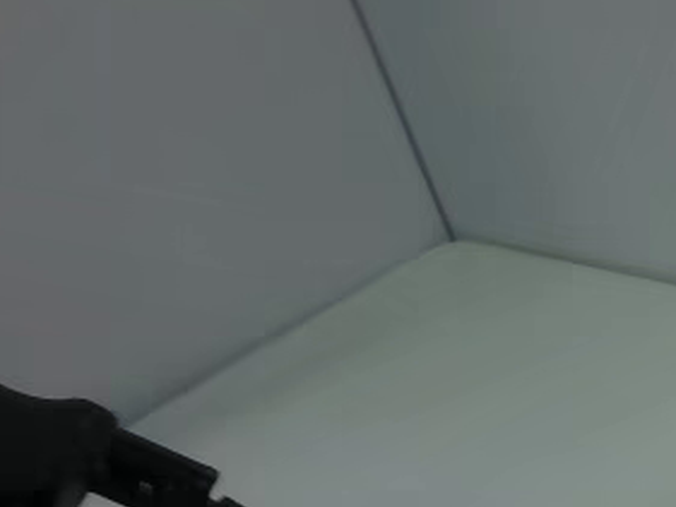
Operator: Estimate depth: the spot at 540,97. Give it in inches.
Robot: 32 inches
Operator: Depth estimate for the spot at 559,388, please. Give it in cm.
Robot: 73 centimetres
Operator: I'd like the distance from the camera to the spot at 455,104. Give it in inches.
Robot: 36 inches
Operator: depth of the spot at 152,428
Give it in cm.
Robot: 92 centimetres
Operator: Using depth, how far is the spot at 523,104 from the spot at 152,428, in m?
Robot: 0.31 metres
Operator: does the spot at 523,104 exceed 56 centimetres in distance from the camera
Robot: yes
